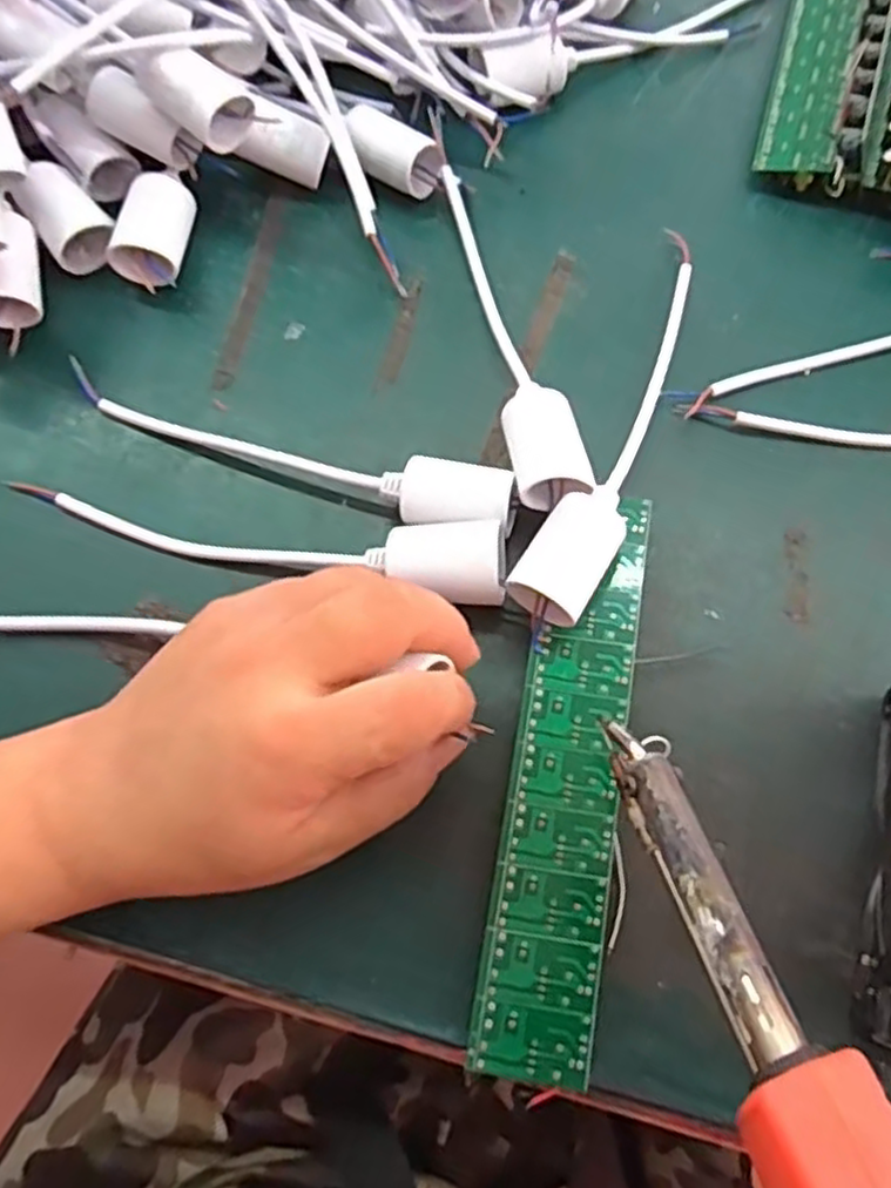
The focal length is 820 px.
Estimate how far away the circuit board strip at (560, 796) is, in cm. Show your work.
Endpoints: (621, 504), (545, 1087)
Physical size ≈ 21.0 cm
Size in pixels = √((621 - 545)² + (1087 - 504)²) = 588 px
Distance = focal length × physical size / size in pixels = 820 × 21.0 / 588 = 29.3 cm
